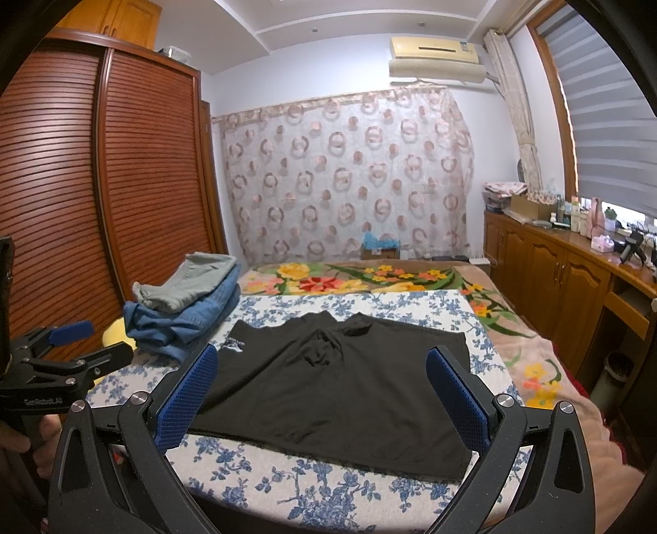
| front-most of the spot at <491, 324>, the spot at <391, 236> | the spot at <491, 324> |
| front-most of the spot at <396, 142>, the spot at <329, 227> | the spot at <396, 142> |
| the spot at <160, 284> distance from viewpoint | 3 ft |
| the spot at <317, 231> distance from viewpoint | 7 ft |
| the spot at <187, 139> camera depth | 4 ft |
